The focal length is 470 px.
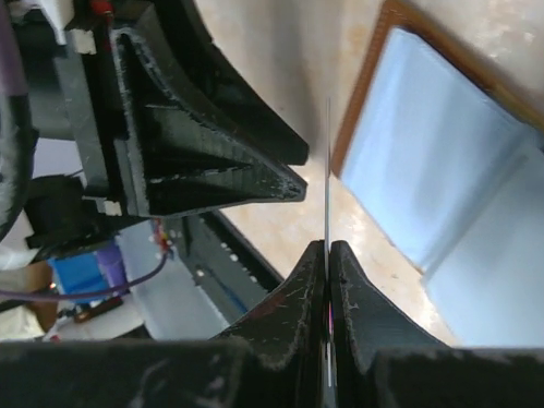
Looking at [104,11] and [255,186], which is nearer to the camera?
[104,11]

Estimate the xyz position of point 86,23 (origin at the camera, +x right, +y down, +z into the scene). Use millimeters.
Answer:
(-67, -66, 181)

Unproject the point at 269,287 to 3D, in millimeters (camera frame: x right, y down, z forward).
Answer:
(0, 71, 413)

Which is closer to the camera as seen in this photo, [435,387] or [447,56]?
[435,387]

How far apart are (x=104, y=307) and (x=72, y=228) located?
0.630 metres

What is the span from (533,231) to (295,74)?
157 millimetres

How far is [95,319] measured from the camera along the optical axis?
42.36 inches

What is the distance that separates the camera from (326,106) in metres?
0.245

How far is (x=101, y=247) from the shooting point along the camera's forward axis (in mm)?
584

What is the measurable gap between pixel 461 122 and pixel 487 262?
54mm

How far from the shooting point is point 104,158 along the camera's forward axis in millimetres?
217

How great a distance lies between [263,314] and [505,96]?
4.64 inches

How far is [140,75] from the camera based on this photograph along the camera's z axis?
202mm

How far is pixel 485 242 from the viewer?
16.8cm

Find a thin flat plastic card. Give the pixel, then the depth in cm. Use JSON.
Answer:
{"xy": [327, 165], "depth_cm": 26.4}

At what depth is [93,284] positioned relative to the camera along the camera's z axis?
1.129m

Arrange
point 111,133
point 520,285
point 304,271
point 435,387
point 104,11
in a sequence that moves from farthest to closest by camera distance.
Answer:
1. point 111,133
2. point 104,11
3. point 520,285
4. point 304,271
5. point 435,387

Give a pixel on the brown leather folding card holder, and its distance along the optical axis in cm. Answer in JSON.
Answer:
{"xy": [447, 159], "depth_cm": 17.6}

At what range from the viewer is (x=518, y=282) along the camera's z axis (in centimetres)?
15.9
